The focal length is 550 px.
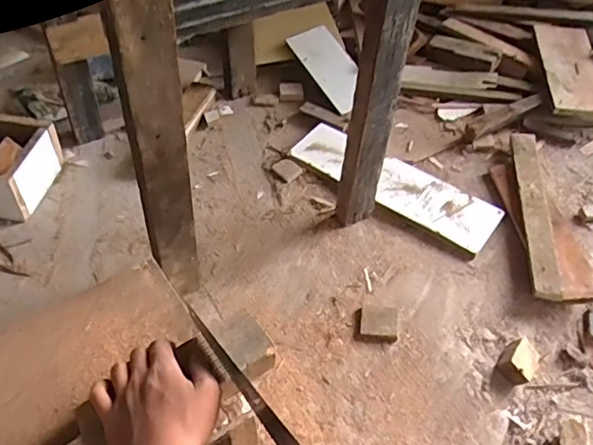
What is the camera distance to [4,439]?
0.51 m

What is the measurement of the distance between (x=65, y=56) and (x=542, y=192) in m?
0.89

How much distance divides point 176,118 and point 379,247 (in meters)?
0.46

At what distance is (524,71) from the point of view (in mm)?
1196

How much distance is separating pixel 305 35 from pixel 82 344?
0.91m

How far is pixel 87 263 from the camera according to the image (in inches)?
35.89

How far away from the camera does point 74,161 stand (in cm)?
108.2

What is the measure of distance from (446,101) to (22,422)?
1.00 m

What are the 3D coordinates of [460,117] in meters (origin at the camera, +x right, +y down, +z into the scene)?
(0.349, -0.224, 1.166)

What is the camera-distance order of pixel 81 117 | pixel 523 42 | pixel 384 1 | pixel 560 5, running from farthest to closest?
pixel 560 5, pixel 523 42, pixel 81 117, pixel 384 1

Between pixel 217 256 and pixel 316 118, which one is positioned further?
pixel 316 118

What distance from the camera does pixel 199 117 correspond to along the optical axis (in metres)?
1.15

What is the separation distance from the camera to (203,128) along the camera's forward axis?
44.96 inches

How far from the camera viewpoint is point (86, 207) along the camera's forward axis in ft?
3.28

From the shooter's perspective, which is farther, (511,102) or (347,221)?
(511,102)

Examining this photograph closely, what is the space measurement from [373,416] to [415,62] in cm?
78.5

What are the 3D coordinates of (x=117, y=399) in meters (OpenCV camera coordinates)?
(-0.154, 0.152, 0.473)

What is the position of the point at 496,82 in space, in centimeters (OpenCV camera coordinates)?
(43.5, -30.5, 119.6)

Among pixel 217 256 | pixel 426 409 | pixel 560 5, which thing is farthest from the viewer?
pixel 560 5

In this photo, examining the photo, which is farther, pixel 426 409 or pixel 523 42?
pixel 523 42

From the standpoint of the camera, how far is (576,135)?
113.0cm

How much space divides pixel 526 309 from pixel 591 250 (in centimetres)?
18.8

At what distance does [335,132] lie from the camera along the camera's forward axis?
110.2cm
